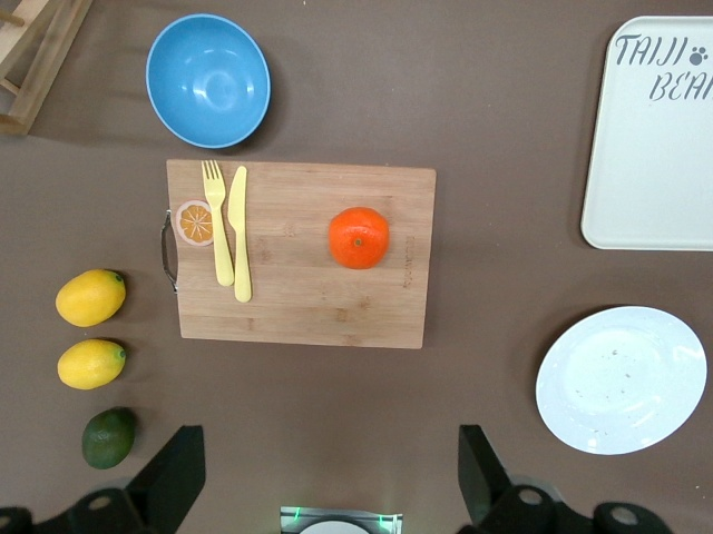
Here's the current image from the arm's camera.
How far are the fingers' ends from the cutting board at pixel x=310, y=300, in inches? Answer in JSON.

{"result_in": 16.0}

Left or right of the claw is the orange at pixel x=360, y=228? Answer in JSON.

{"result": "right"}

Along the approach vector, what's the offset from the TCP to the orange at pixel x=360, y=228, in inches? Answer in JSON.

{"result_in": 12.9}

